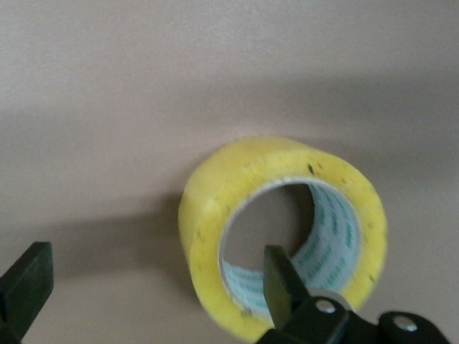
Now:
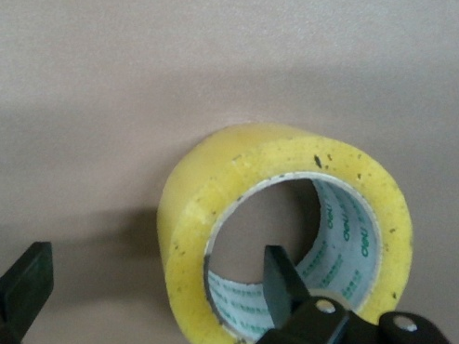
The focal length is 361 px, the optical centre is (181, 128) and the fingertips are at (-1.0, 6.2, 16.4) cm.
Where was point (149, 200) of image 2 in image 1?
[172, 196]
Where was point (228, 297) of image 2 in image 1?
[236, 280]
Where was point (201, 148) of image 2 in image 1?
[216, 156]
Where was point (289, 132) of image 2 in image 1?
[288, 145]
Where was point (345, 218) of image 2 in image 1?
[333, 216]
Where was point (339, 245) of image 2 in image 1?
[329, 238]
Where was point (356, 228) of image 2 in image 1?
[342, 224]
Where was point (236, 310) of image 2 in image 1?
[243, 289]
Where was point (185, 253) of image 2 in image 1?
[205, 240]
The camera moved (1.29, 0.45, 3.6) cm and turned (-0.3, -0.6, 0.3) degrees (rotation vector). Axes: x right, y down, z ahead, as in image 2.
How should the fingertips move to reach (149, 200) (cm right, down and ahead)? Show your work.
In image 1: (172, 196)
Lens distortion: small
With the camera's turn undone = (172, 196) rotated by (0.3, 0.6, -0.3) degrees = (176, 194)
Parallax in x = 176 - 149 = 27 px
Pixels from centre = 176 - 181 = -5 px
Depth = (focal length × move right - pixels from centre × move ahead) / parallax = (361 × 1.29 - (-5) × 3.6) / 27 = (465.69 - (-18)) / 27 = 483.69 / 27 = 17.9 cm
Right of the camera = (x - centre x) × depth / focal length = (149 - 181) × 17.9 / 361 = -1.6 cm
Down from the camera = (y - centre y) × depth / focal length = (200 - 128) × 17.9 / 361 = 3.6 cm
Offset = (right, down, depth) - fingertips = (-1.6, 3.6, 17.9) - (-1.0, 6.2, 16.4) = (-0.6, -2.6, 1.5) cm
If I closed now, would that point be between the fingertips? no
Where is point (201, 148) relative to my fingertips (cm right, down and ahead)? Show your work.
In image 1: (216, 156)
Lens distortion: small
With the camera's turn undone = (216, 156) rotated by (0.3, 0.6, -0.3) degrees = (220, 154)
Parallax in x = 220 - 201 = 19 px
Pixels from centre = 220 - 181 = 39 px
Depth = (focal length × move right - pixels from centre × move ahead) / parallax = (361 × 1.29 - 39 × 3.6) / 19 = (465.69 - 140.4) / 19 = 325.29 / 19 = 17.1 cm
Right of the camera = (x - centre x) × depth / focal length = (201 - 181) × 17.1 / 361 = 0.9 cm
Down from the camera = (y - centre y) × depth / focal length = (148 - 128) × 17.1 / 361 = 0.9 cm
Offset = (right, down, depth) - fingertips = (0.9, 0.9, 17.1) - (-1.0, 6.2, 16.4) = (1.9, -5.3, 0.7) cm
If I closed now, would that point be between the fingertips? no
